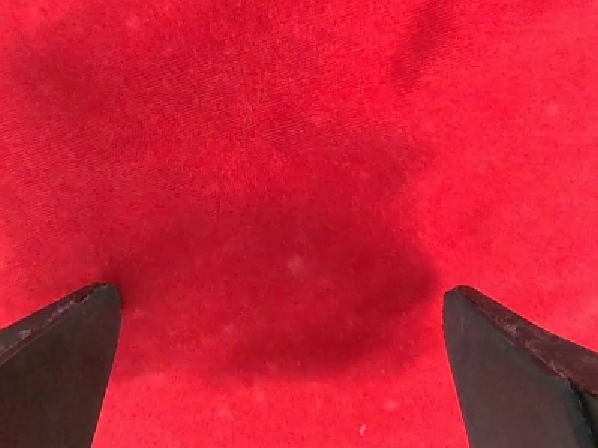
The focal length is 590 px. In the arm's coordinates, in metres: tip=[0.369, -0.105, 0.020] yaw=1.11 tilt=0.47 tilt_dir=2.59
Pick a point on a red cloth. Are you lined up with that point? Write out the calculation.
Red cloth: pixel (288, 99)
Where the gripper would land: (280, 280)
Offset right in the picture ≈ 0.003 m
Offset up in the picture ≈ 0.048 m
Picture right, in the arm's axes = (cos(yaw), sin(yaw)) = (cos(1.11), sin(1.11)) = (0.445, 0.896)
Picture up, in the arm's axes = (-sin(yaw), cos(yaw)) = (-0.896, 0.445)
Move = offset right · picture right + offset up · picture up = 0.003 · (0.445, 0.896) + 0.048 · (-0.896, 0.445) = (-0.042, 0.024) m
Target = tip + move = (0.369, -0.105) + (-0.042, 0.024) = (0.327, -0.081) m
Distance to move = √((-0.042)² + 0.024²) = 0.048 m
Lined up (within 0.02 m)? 0.048 ≥ 0.02, so no
